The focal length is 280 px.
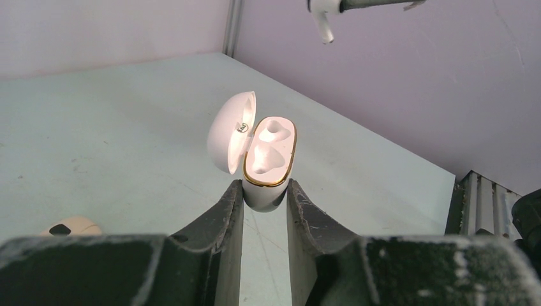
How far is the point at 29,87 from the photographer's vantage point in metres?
0.460

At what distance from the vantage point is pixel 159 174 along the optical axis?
1.235 feet

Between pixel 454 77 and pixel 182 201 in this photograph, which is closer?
pixel 182 201

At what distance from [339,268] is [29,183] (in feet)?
1.301

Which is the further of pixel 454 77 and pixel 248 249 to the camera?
pixel 454 77

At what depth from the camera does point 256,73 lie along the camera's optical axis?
2.487ft

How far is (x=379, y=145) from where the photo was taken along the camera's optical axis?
1.985ft

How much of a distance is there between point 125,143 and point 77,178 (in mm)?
88

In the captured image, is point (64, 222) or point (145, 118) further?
point (145, 118)

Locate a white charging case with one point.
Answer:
(267, 156)

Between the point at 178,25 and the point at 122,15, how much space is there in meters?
0.144

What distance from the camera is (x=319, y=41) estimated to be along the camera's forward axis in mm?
696

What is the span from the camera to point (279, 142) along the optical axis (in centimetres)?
14.0

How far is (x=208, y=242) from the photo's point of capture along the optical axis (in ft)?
0.229

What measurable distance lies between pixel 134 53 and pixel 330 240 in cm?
69.2

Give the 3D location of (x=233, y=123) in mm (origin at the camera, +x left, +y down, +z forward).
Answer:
(17, -13, 121)

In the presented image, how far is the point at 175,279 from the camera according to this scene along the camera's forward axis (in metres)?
0.044

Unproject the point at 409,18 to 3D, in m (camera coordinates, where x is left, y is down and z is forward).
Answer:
(-0.288, -0.284, 0.572)
